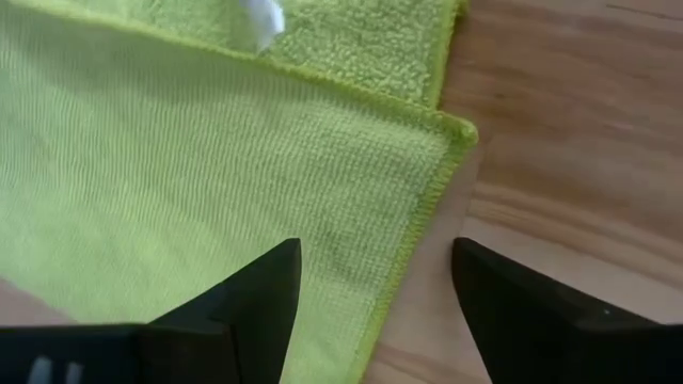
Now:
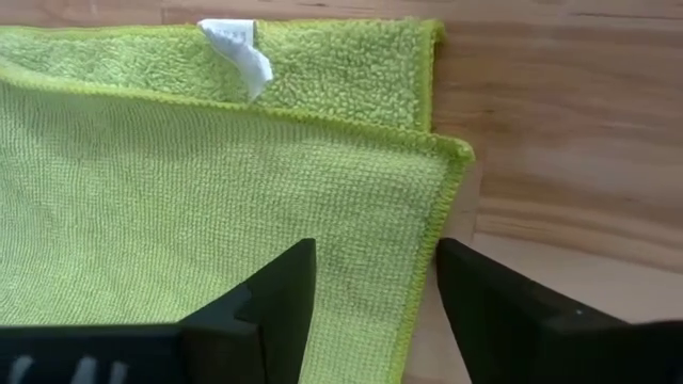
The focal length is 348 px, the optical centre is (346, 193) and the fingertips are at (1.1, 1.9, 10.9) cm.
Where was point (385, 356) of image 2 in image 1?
[361, 323]
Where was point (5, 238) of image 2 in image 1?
out of view
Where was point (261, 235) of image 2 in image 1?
[254, 190]
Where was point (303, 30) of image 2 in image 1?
out of view
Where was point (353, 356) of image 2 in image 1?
[330, 320]
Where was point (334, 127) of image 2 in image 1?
[341, 91]
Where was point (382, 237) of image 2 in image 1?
[373, 208]
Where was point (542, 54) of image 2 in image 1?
[563, 43]
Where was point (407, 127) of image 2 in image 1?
[414, 101]
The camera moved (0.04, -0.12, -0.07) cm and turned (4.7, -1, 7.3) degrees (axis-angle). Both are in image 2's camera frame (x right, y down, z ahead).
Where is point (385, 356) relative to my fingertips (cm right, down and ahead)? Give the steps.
In image 1: (361, 323)
Lens distortion: small
With the camera's turn undone = (361, 323) rotated by (-4.7, 1, -7.3) degrees = (387, 353)
Disparity in y = 353 - 356 = -3 px, too small to triangulate
Depth ≈ 11.7 cm
Right of the camera = (x - centre x) · depth / focal length = (385 - 346) · 11.7 / 348 = 1.3 cm
Down from the camera = (y - centre y) · depth / focal length = (356 - 193) · 11.7 / 348 = 5.5 cm
From the fingertips = (right, down, depth) - fingertips = (1.3, 5.5, 11.7) - (1.1, 1.9, 10.9) = (0.2, 3.6, 0.8) cm
Would closing now pinch that exact spot? no
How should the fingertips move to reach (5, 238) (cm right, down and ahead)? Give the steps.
In image 1: out of view, so can't triangulate
Depth ≈ 16.6 cm
Right of the camera ≈ -16.5 cm
Down from the camera ≈ 2.2 cm
From the fingertips = (right, down, depth) - fingertips = (-16.5, 2.2, 16.6) - (1.1, 1.9, 10.9) = (-17.6, 0.3, 5.7) cm
Would closing now pinch that exact spot? no
